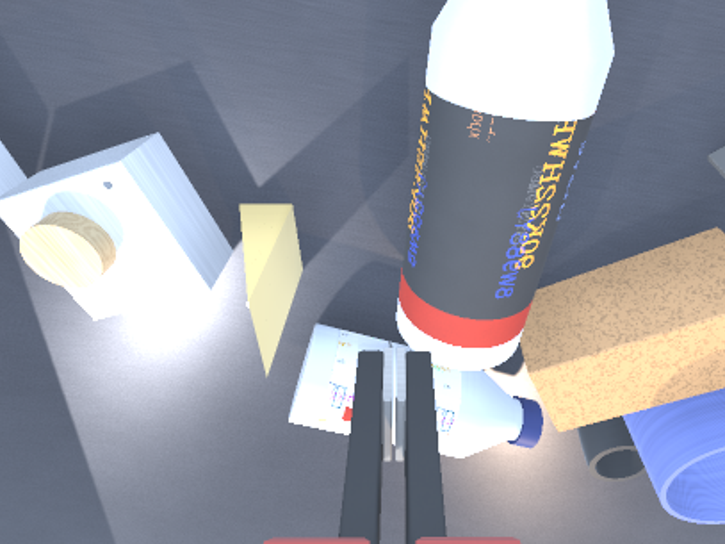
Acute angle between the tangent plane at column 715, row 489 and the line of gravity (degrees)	0
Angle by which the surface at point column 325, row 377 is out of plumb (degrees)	41
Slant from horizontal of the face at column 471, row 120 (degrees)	32
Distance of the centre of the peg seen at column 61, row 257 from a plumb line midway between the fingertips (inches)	6
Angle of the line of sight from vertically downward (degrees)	38
